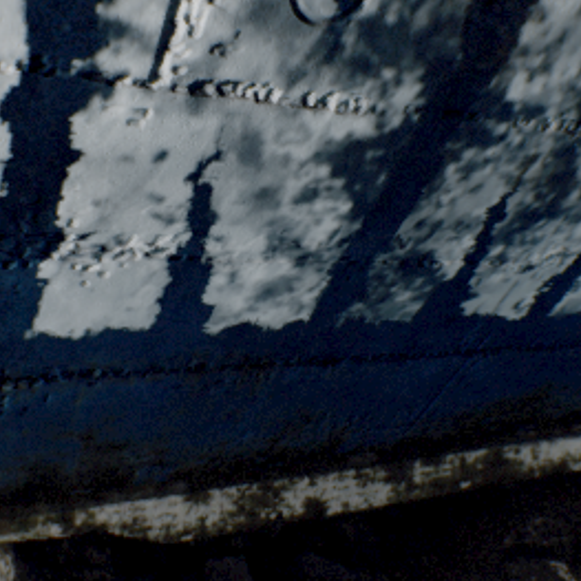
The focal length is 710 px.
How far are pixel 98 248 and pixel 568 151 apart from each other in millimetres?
870

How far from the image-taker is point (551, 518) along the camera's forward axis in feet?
7.80

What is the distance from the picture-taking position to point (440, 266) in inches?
57.7

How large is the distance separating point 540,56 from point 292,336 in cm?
69

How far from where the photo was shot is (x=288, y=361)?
5.02ft

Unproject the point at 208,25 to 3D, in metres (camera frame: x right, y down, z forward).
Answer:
(-0.10, -0.34, 0.86)

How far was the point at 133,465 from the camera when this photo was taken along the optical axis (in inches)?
63.9

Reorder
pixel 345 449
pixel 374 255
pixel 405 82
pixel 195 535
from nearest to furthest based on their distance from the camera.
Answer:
pixel 405 82, pixel 374 255, pixel 195 535, pixel 345 449

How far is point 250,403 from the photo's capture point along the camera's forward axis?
5.26 ft

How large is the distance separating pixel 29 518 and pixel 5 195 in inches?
36.6

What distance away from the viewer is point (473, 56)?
1.07 meters

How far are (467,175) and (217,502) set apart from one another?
3.45ft

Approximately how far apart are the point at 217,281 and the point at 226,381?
1.07ft

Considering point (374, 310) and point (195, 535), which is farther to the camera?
point (195, 535)

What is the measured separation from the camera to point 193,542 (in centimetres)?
182

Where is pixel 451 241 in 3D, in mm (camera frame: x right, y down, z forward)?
(310, -101, 1415)

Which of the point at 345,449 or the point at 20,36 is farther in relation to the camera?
the point at 345,449

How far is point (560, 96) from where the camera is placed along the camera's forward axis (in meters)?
1.21

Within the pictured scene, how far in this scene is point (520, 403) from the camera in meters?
2.16

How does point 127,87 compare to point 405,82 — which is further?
point 405,82

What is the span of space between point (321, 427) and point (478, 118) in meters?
0.93

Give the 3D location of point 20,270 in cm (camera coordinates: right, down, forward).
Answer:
(-42, -3, 105)

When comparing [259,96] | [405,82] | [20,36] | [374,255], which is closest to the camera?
[20,36]
